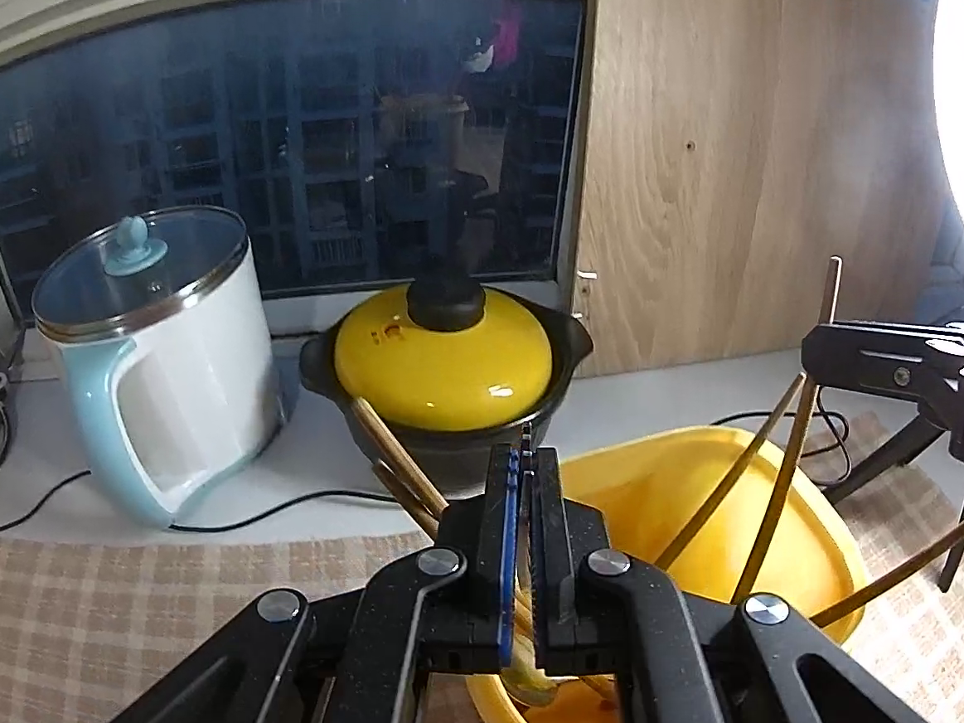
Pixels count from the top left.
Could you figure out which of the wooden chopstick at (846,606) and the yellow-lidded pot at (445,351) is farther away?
yellow-lidded pot
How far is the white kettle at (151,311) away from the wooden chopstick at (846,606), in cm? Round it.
34
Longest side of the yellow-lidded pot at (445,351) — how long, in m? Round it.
0.14
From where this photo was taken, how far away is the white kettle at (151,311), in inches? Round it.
9
